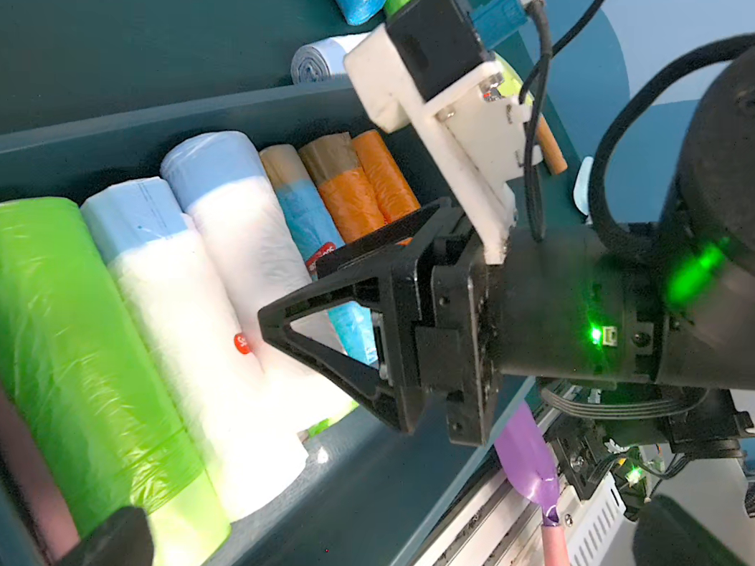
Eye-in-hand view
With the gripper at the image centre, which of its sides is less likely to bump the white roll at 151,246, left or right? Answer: Right.
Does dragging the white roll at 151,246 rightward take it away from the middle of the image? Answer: No.
